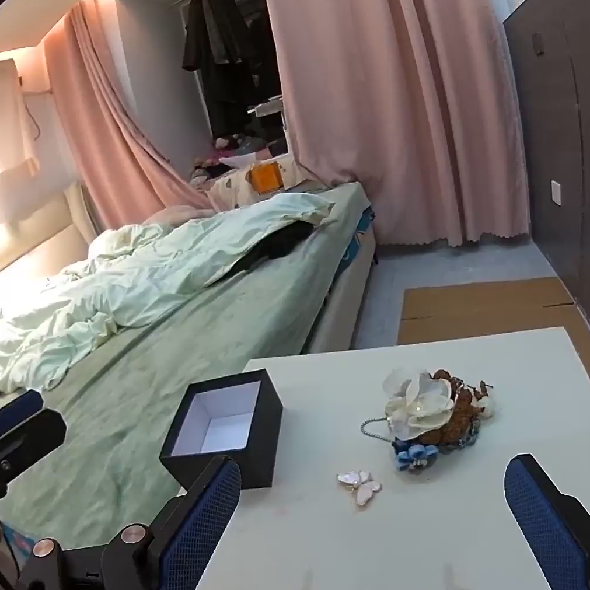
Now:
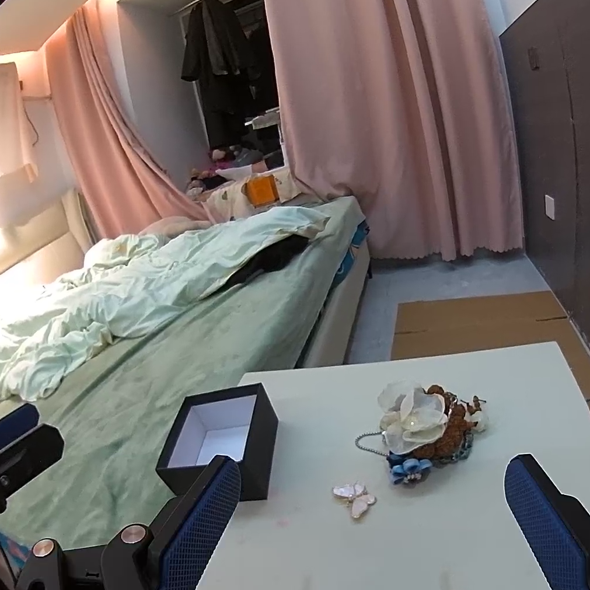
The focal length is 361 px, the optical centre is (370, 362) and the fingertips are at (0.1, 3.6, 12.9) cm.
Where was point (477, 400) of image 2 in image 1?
[483, 385]
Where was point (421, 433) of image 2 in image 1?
[427, 419]
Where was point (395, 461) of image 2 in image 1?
[401, 447]
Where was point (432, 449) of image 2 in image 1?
[438, 435]
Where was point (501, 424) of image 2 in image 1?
[508, 410]
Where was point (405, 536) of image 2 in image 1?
[410, 524]
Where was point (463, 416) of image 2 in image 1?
[470, 402]
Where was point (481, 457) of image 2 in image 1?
[488, 443]
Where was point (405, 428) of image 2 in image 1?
[411, 413]
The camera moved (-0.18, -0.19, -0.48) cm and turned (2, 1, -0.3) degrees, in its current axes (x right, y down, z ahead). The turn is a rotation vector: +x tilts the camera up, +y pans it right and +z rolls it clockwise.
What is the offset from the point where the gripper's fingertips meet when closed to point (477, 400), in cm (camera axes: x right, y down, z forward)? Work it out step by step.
Match in image 1: (483, 385)
Lens distortion: small
Without the rotation = (483, 385) rotated by (-2, -1, 0.3) degrees = (476, 398)
Disparity in y = 398 - 400 = -2 px, too small to triangulate
Depth by eye ≈ 36.4 cm
Right of the camera ≈ 11.1 cm
Down from the camera ≈ 4.0 cm
Offset = (right, down, depth) - fingertips = (11.1, 4.0, 36.4) - (0.1, 3.6, 12.9) = (11.0, 0.4, 23.5) cm
Would closing now pinch that exact spot? no
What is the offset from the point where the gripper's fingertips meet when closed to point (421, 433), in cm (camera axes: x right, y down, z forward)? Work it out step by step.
Match in image 1: (427, 419)
Lens distortion: small
Without the rotation = (427, 419) rotated by (-2, -1, 0.3) degrees = (421, 432)
Disparity in y = 432 - 433 = -1 px, too small to triangulate
Depth by eye ≈ 30.1 cm
Right of the camera ≈ 4.3 cm
Down from the camera ≈ 6.1 cm
Offset = (right, down, depth) - fingertips = (4.3, 6.1, 30.1) - (0.1, 3.6, 12.9) = (4.2, 2.5, 17.2) cm
Would closing now pinch that exact spot? no
